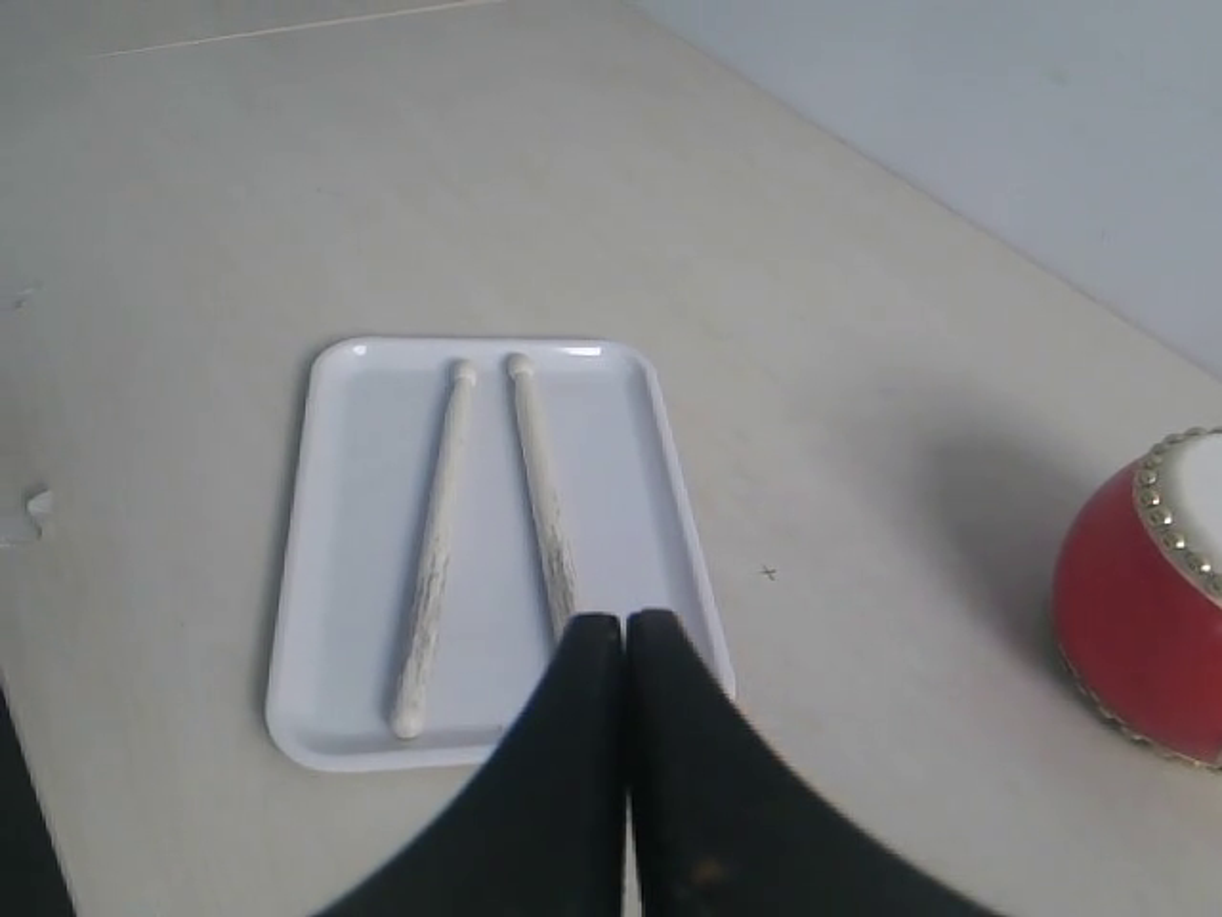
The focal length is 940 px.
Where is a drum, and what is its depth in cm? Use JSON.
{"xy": [1148, 604], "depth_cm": 38.4}
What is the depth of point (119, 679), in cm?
38.8
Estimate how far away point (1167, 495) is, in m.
0.391
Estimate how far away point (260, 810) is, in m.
0.357
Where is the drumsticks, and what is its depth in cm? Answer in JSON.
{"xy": [432, 543], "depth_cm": 45.2}
